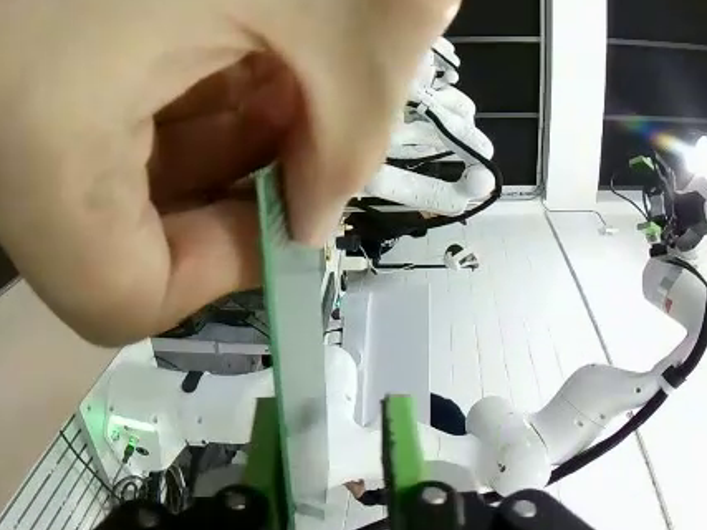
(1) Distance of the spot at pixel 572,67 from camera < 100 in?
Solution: Nope
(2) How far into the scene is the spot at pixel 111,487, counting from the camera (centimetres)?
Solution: 87.8 cm
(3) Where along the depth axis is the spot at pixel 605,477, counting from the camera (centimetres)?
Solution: 272.2 cm
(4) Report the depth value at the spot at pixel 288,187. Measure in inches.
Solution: 4.9 in
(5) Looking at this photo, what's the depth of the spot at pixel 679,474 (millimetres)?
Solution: 2653 mm
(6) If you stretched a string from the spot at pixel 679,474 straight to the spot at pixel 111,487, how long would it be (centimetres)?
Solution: 283.5 cm
